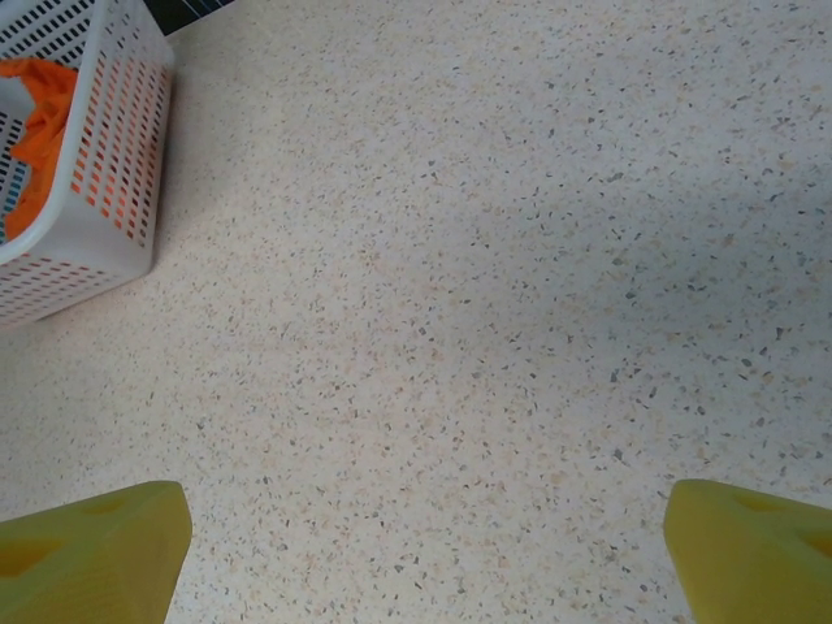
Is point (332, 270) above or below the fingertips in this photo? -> above
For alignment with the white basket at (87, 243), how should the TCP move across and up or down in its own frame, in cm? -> 23.5 cm left, then 3.8 cm down
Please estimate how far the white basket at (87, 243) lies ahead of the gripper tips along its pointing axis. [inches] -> 10.7 in
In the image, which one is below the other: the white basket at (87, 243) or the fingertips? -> the fingertips
